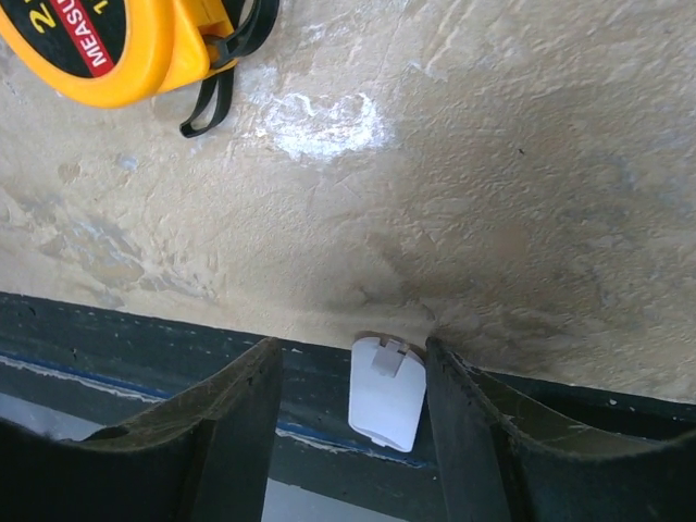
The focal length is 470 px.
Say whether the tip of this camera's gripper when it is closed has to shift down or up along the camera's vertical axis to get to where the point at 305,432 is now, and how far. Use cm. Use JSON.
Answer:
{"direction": "down", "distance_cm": 4.9}

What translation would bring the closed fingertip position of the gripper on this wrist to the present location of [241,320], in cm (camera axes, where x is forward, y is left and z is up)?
(3.4, 4.2, 0.5)

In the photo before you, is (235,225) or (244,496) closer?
(244,496)

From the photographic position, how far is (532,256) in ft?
0.388

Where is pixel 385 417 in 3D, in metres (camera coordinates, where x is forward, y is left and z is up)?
(0.170, -0.014, -0.056)

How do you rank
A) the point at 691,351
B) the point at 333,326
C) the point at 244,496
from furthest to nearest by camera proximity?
the point at 333,326
the point at 691,351
the point at 244,496

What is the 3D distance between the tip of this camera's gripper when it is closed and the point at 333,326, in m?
0.018

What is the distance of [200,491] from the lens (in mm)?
67

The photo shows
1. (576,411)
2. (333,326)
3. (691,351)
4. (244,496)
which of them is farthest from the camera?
(333,326)

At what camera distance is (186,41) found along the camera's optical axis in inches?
3.92

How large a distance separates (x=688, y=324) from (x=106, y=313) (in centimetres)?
22.8

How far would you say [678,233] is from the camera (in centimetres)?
10.1

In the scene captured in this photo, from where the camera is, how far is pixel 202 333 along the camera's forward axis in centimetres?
20.2

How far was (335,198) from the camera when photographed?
13.1 cm

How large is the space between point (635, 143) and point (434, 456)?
13.8 cm

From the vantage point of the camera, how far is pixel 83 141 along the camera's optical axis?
0.158 m

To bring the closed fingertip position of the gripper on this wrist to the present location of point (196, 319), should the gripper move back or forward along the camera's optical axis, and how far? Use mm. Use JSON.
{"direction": "forward", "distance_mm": 45}

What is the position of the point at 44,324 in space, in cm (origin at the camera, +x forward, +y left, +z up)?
(25.9, 16.6, -3.5)

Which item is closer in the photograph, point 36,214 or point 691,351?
point 691,351

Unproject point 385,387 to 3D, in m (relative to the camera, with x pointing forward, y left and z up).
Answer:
(0.162, -0.013, -0.044)

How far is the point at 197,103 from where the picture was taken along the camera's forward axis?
0.413 feet

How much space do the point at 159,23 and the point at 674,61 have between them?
0.100 m

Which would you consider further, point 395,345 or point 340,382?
point 340,382

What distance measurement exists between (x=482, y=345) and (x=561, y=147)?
0.065 meters

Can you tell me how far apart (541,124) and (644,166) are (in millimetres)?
23

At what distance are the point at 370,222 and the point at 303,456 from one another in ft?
0.463

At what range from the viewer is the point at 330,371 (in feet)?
0.586
